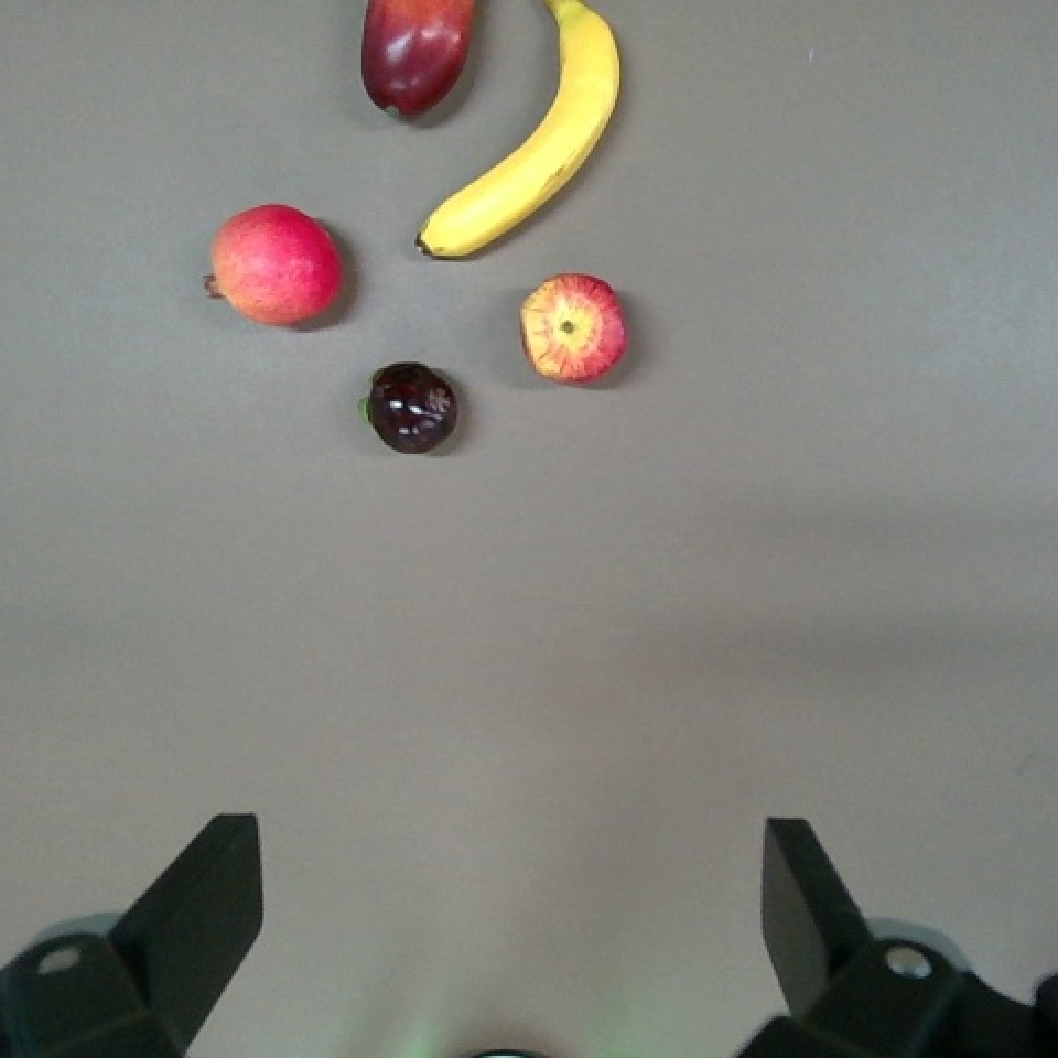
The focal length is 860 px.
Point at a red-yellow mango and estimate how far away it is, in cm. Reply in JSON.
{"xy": [415, 45], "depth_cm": 51.9}
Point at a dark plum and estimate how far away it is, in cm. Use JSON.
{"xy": [413, 408], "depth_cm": 55.6}
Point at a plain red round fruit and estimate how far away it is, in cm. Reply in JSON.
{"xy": [276, 263], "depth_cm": 53.1}
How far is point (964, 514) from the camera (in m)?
0.61
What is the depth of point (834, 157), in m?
0.57
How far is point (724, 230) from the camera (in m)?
0.58
